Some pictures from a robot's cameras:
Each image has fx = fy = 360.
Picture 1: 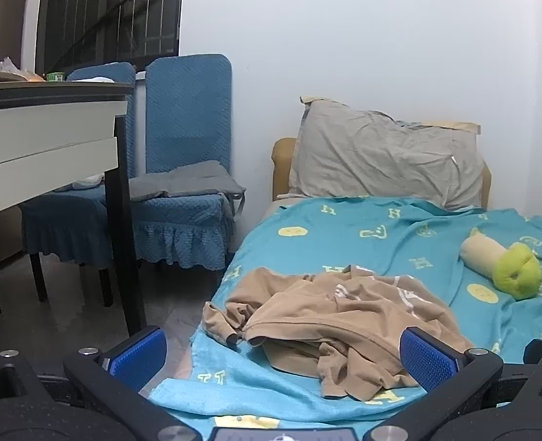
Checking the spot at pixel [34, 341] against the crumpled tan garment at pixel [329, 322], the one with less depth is the crumpled tan garment at pixel [329, 322].
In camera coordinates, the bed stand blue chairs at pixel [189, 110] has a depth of one hundred forty-four centimetres.
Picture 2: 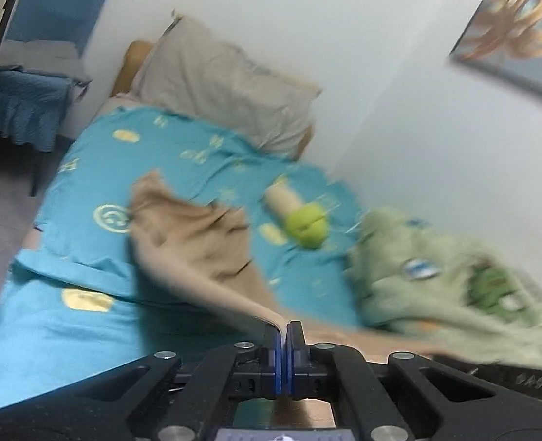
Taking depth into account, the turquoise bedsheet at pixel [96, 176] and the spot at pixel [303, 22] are one hundred fourteen centimetres apart.
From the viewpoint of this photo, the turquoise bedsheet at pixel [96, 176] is sixty-eight centimetres away.
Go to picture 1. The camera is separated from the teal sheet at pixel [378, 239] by eighty-seven centimetres.
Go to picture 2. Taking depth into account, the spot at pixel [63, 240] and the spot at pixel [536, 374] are fifty-seven centimetres apart.
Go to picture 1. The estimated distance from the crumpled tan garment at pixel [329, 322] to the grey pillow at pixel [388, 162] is eighty-nine centimetres.
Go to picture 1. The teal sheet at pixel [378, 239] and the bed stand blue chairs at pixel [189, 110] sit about ninety-eight centimetres from each other.
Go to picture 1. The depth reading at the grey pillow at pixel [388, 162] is one hundred nineteen centimetres.
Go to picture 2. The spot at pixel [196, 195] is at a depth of eighty-one centimetres.
